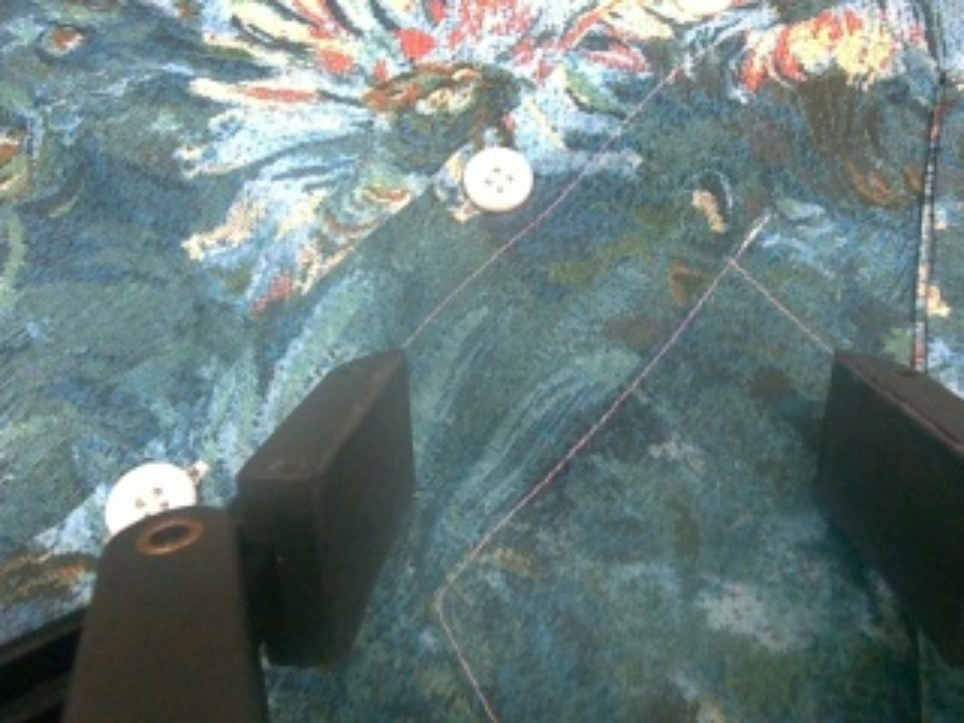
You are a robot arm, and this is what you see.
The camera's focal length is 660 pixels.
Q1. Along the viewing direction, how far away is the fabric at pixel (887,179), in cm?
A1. 12.1

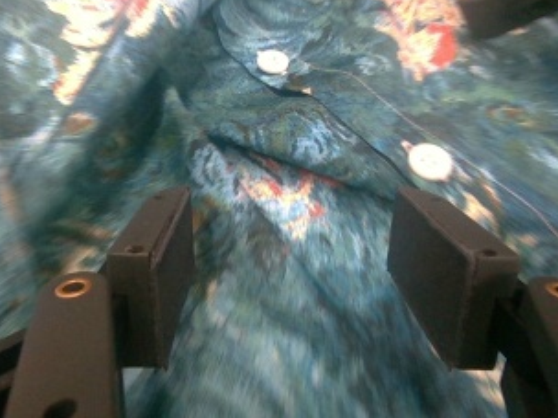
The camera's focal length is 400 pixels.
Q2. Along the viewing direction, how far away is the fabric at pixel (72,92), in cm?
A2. 14.8

